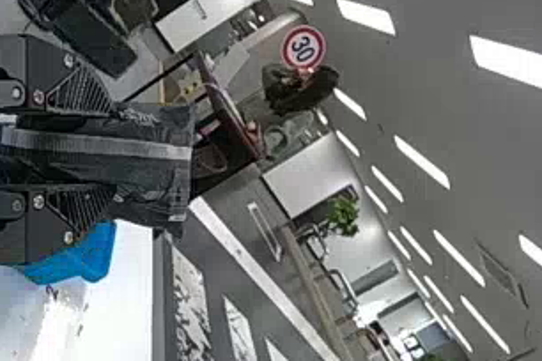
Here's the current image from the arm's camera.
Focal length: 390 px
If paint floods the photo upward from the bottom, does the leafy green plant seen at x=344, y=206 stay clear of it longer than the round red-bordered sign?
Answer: no
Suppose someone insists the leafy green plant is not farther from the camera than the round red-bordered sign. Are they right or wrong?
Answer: wrong
